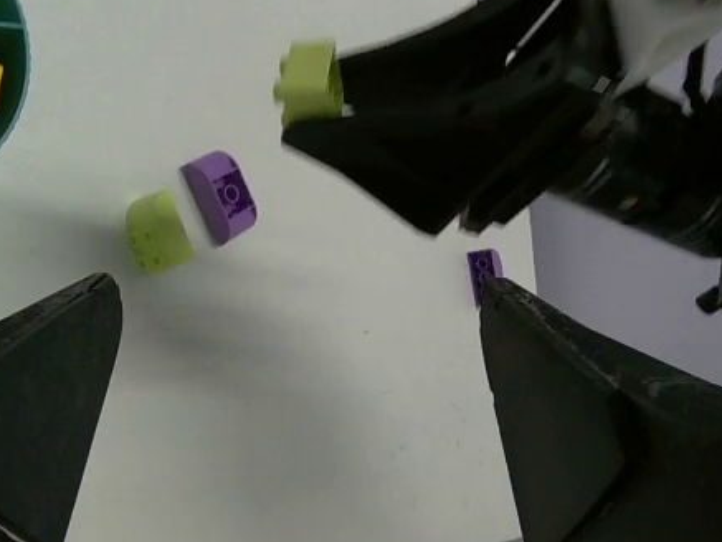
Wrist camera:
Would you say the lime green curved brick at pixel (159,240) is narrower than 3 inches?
Yep
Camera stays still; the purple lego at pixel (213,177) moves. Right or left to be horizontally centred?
Right
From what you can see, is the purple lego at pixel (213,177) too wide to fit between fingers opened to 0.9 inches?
Yep
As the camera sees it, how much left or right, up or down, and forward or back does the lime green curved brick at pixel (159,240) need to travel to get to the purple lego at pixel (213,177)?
1.0 inches right; 1.7 inches up; 2.0 inches forward
